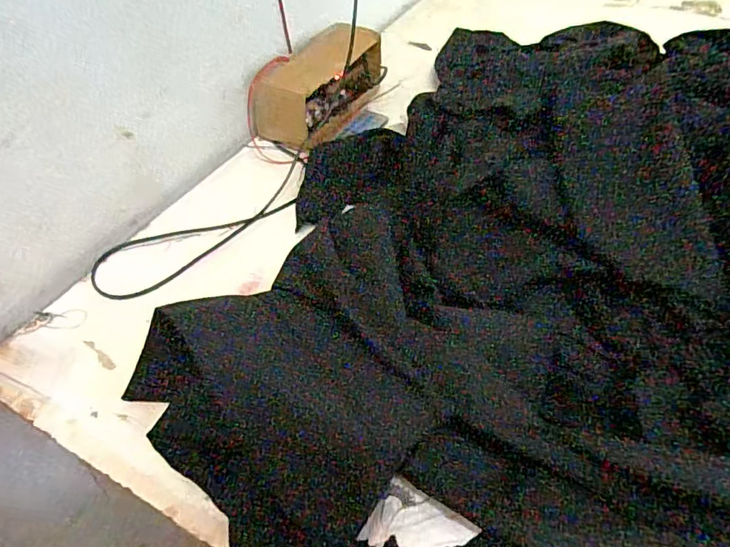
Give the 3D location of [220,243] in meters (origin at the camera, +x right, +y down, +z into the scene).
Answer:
(-0.144, -0.030, 0.501)

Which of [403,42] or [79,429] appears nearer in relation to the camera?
[79,429]

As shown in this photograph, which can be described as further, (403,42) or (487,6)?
(487,6)

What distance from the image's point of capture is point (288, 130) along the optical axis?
569 millimetres

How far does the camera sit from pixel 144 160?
498 mm

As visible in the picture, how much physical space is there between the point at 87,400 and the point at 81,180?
19.2cm

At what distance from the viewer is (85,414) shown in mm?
387

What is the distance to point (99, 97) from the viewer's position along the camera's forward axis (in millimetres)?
437

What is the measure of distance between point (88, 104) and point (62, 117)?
0.087ft

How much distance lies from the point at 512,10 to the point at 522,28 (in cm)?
7.4

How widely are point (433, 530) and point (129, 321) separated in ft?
1.03

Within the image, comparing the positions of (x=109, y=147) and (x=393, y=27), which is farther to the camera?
(x=393, y=27)

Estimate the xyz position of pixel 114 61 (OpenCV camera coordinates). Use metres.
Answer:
(-0.218, -0.184, 0.439)

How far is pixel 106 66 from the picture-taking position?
1.423ft

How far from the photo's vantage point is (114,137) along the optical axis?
462 mm

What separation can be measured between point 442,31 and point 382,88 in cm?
22.8

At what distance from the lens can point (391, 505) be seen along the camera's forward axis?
0.27 metres

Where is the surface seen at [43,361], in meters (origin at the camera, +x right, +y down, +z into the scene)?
(-0.261, 0.072, 0.409)

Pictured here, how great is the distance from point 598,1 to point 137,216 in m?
0.84

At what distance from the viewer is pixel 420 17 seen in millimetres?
826

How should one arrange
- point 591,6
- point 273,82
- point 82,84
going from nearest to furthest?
point 82,84 < point 273,82 < point 591,6

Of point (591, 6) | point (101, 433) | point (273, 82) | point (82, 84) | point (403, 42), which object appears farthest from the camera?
point (591, 6)

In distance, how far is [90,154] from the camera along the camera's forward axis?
446mm
